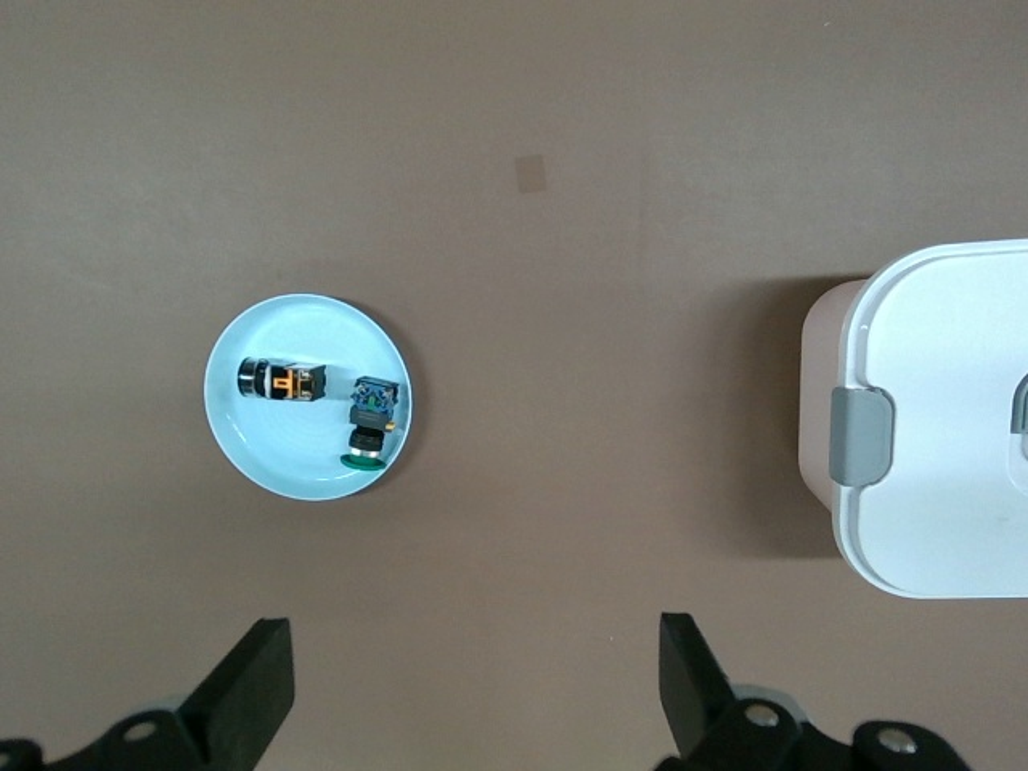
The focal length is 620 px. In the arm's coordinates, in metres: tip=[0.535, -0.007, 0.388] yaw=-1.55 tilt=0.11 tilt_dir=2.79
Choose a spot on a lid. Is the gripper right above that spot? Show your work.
Lid: at (929, 458)
Spot straight below the gripper: (525, 379)
Offset right in the picture ≈ 0.263 m
Offset up in the picture ≈ -0.028 m
Picture right, in the arm's axes = (cos(yaw), sin(yaw)) = (cos(-1.55), sin(-1.55)) = (0.021, -1.000)
Picture up, in the arm's axes = (-sin(yaw), cos(yaw)) = (1.000, 0.021)
Move = offset right × picture right + offset up × picture up = 0.263 × (0.021, -1.000) + (-0.028) × (1.000, 0.021) = (-0.022, -0.264) m
Goal = tip + move = (0.535, -0.007) + (-0.022, -0.264) = (0.513, -0.271) m
Distance to move = √((-0.022)² + (-0.264)²) = 0.265 m
Lined up (within 0.02 m)? 0.265 ≥ 0.02, so no
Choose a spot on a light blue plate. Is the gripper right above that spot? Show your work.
Light blue plate: at (286, 445)
Spot straight below the gripper: (525, 379)
Offset right in the picture ≈ -0.218 m
Offset up in the picture ≈ -0.057 m
Picture right, in the arm's axes = (cos(yaw), sin(yaw)) = (cos(-1.55), sin(-1.55)) = (0.021, -1.000)
Picture up, in the arm's axes = (-sin(yaw), cos(yaw)) = (1.000, 0.021)
Move = offset right × picture right + offset up × picture up = -0.218 × (0.021, -1.000) + (-0.057) × (1.000, 0.021) = (-0.062, 0.217) m
Goal = tip + move = (0.535, -0.007) + (-0.062, 0.217) = (0.473, 0.210) m
Distance to move = √((-0.062)² + 0.217²) = 0.226 m
Lined up (within 0.02 m)? 0.226 ≥ 0.02, so no
